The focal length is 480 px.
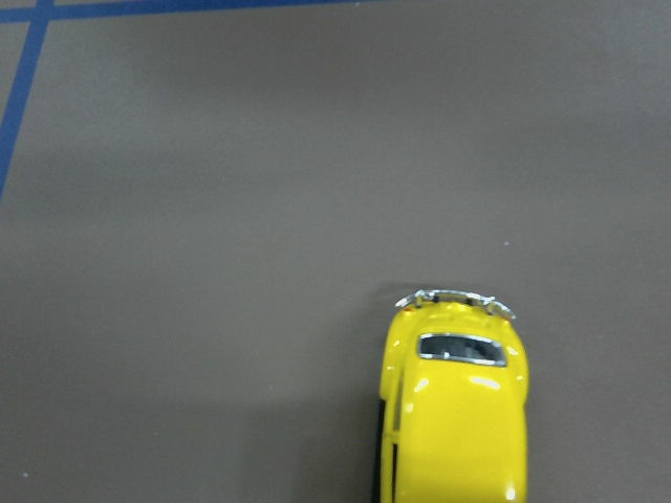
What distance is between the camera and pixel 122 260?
0.205 metres

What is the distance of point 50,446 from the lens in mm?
182

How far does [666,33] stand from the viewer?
0.216 metres

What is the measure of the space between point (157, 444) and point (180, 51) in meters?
0.182

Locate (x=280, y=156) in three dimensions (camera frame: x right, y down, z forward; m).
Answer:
(-0.024, -0.041, 0.214)

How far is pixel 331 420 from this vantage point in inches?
6.89

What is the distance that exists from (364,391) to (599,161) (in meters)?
0.133

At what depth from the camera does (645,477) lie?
16.0 centimetres

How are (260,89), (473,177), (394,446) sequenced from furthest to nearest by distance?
(260,89) → (473,177) → (394,446)

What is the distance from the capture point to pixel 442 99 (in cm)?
21.6

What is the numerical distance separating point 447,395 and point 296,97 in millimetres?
148

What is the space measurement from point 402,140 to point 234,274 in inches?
3.61

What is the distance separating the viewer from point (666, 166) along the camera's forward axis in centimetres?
19.5

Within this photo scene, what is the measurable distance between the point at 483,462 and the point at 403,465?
0.023 metres

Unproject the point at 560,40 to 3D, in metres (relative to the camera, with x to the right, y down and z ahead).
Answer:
(0.103, -0.096, 0.220)

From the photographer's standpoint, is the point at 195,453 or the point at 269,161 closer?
the point at 195,453

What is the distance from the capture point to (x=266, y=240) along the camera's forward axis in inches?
7.92

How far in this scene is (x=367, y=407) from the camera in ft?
0.575

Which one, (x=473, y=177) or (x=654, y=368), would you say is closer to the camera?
(x=654, y=368)

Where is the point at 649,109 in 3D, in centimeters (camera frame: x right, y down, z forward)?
(13.3, -6.0, 20.4)

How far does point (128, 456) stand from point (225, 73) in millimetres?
172

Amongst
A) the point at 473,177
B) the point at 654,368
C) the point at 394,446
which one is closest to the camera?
the point at 394,446

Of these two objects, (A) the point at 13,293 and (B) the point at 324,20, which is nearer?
(A) the point at 13,293
